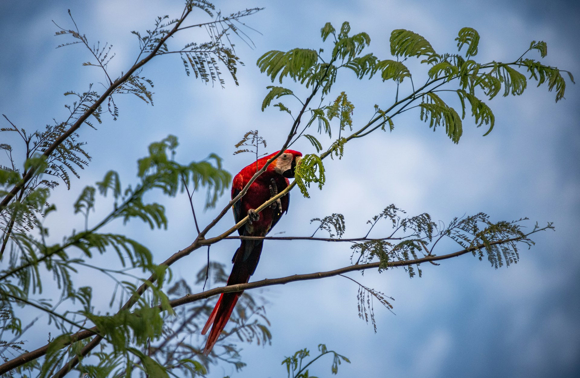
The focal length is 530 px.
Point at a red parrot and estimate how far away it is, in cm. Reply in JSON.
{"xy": [252, 228], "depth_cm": 187.1}
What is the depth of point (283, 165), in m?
1.833
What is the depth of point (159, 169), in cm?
90.3
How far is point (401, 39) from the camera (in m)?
1.263
